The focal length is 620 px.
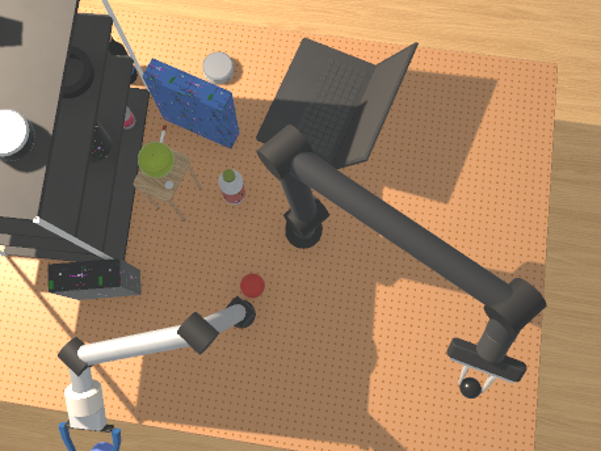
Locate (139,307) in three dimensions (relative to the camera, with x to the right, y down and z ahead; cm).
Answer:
(-41.5, 21.2, 158.3)

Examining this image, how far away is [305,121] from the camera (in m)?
1.683

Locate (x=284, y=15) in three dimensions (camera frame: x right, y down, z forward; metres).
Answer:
(-0.065, -0.834, 2.456)

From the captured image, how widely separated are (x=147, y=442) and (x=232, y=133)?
3.842ft

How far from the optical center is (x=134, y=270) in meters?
1.533

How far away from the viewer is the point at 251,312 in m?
1.468

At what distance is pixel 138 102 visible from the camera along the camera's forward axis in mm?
1678

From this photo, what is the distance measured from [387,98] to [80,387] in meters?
0.957

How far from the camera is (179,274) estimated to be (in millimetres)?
1603

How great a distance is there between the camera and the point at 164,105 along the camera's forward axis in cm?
155.8

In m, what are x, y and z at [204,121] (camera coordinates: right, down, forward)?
(-0.241, -0.261, 1.539)

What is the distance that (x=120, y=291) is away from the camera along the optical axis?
1475 millimetres

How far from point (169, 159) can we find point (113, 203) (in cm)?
36.0

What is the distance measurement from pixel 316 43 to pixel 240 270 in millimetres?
665

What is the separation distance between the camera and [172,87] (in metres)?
1.413

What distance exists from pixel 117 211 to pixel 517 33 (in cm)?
172.3

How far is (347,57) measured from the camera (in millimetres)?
1724
